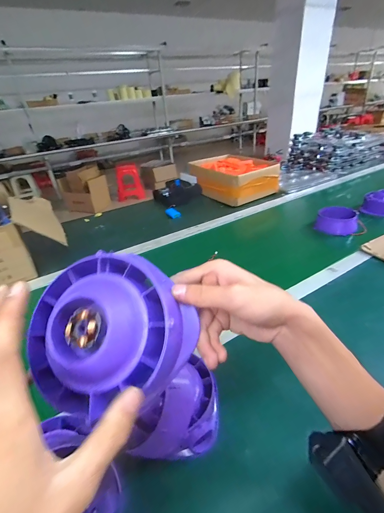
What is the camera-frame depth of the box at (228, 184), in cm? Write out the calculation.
Edge pixels: (188, 170), (280, 170)
Physical size parallel to the image plane ≈ 43.2 cm
Size in pixels = 280 − 188 = 92 px
Focal length ≈ 250 px
Distance = focal length × physical size / size in pixels = 250 × 43.2 / 92 = 117.4 cm
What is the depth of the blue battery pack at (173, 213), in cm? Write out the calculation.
Edge pixels: (165, 213), (180, 213)
Physical size parallel to the image plane ≈ 6.3 cm
Size in pixels = 180 − 165 = 15 px
Distance = focal length × physical size / size in pixels = 250 × 6.3 / 15 = 105.0 cm
